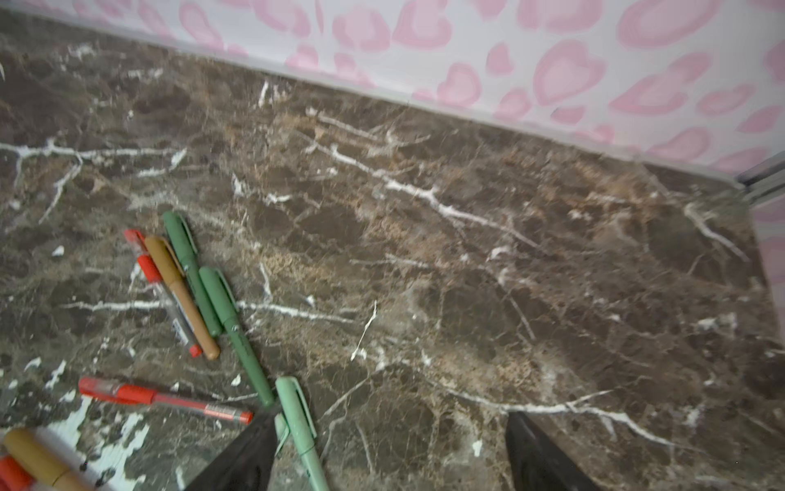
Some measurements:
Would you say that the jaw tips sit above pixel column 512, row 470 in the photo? Yes
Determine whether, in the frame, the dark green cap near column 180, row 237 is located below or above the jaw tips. Above
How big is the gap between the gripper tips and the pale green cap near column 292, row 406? Approximately 18.0 centimeters
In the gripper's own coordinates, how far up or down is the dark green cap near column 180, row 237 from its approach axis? Down 3.0 centimeters
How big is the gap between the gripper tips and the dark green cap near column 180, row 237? Approximately 29.2 centimeters
